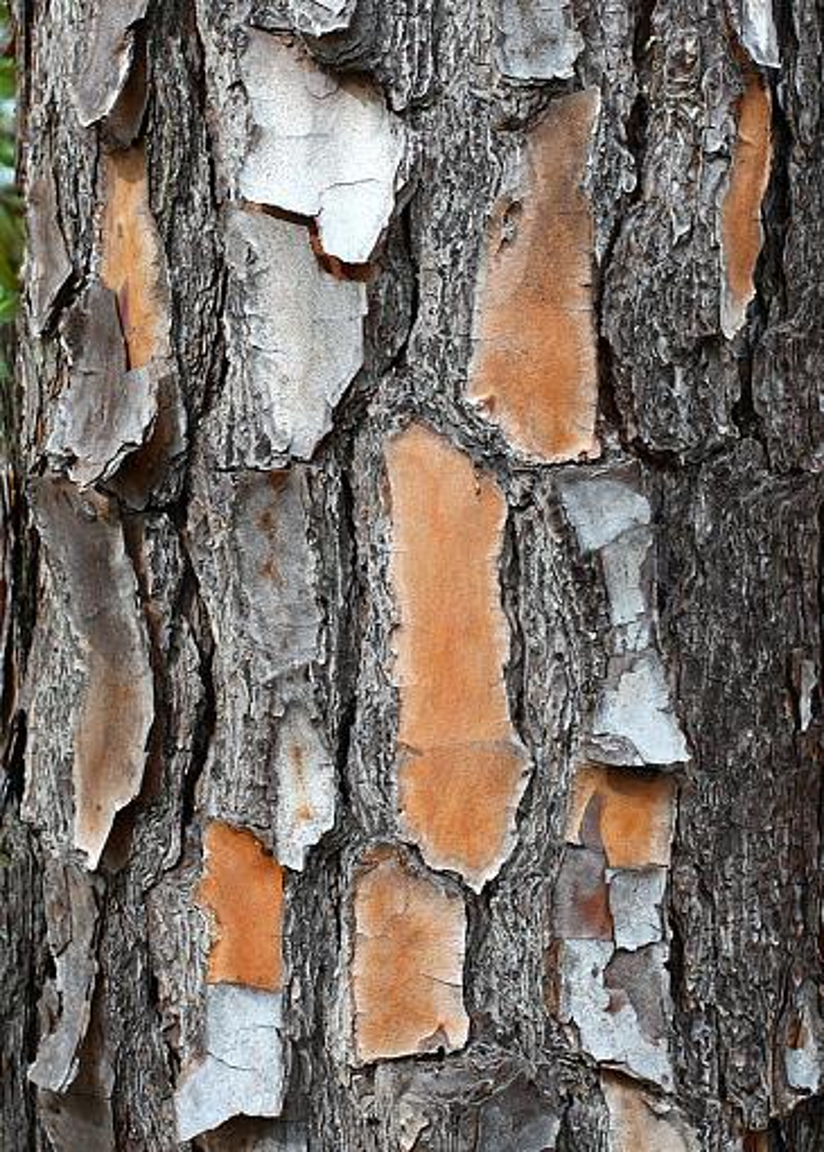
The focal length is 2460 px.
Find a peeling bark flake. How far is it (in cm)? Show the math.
Location: (450, 660)
Opposite edges: (427, 430), (468, 882)
Apparent size = sqrt((468 - 427)^2 + (882 - 430)^2) = 454 px
True size ≈ 16.0 cm
Distance from the camera = focal length * true size / apparent size = 2460 * 16.0 / 454 = 86.7 cm
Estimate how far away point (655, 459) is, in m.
0.88
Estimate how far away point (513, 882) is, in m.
0.87
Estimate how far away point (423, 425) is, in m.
0.87
